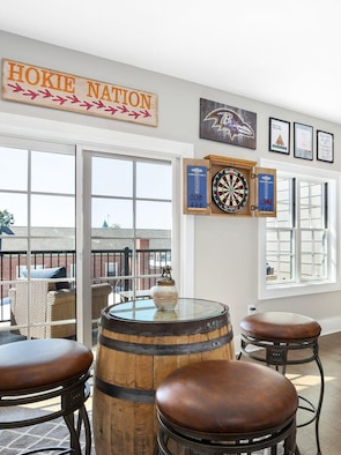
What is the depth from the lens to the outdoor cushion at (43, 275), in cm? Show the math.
Edges: (19, 276), (67, 276)
True size parallel to the image plane ≈ 38.4 cm
Apparent size = 67 - 19 = 48 px
Focal length ≈ 340 px
Depth = focal length · true size / apparent size = 340 · 38.4 / 48 = 272.0 cm
